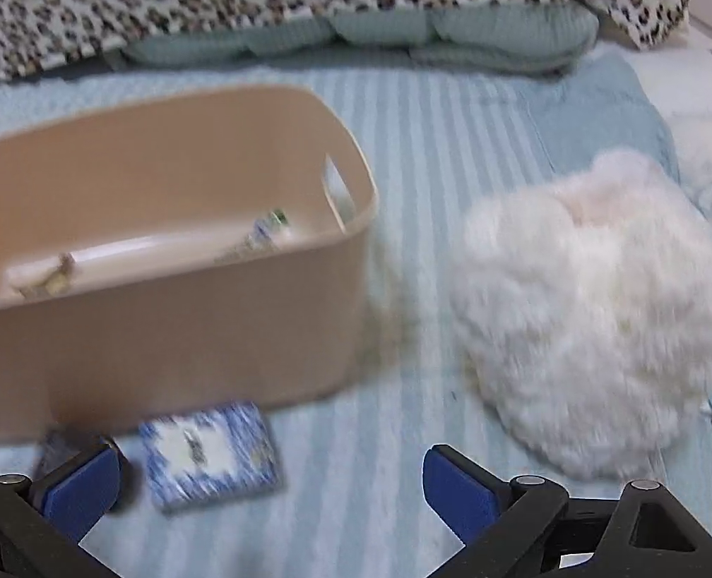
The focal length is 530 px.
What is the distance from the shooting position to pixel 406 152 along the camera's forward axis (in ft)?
1.613

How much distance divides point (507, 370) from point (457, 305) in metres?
0.039

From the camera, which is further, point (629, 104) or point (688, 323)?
point (629, 104)

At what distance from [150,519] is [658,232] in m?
0.275

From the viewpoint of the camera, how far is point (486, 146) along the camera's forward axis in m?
0.517

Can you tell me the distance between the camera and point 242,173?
1.236ft

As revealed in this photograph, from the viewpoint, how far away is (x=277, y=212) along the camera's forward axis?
0.393m

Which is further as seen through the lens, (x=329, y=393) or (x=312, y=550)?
(x=329, y=393)

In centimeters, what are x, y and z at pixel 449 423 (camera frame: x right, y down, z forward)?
(5.2, 7.2, 27.9)

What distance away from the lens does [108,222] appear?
1.214 ft

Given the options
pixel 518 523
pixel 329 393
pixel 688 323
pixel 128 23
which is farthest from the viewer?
pixel 128 23

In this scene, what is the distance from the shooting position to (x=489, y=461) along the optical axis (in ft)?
0.866

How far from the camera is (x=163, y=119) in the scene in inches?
13.36

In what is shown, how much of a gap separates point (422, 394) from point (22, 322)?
208 mm

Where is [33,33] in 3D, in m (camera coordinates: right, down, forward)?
(-0.438, -0.378, 0.582)

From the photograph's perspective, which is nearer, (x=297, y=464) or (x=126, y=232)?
(x=297, y=464)

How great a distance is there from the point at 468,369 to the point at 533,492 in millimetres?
219

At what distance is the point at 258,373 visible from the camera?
251 mm

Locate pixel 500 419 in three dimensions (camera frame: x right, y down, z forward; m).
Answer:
(0.082, 0.071, 0.282)

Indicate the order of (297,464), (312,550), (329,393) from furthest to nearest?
(329,393), (297,464), (312,550)

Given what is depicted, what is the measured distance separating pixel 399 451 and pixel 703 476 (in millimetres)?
193

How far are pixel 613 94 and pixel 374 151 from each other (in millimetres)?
335

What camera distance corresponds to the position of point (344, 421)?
0.279 meters
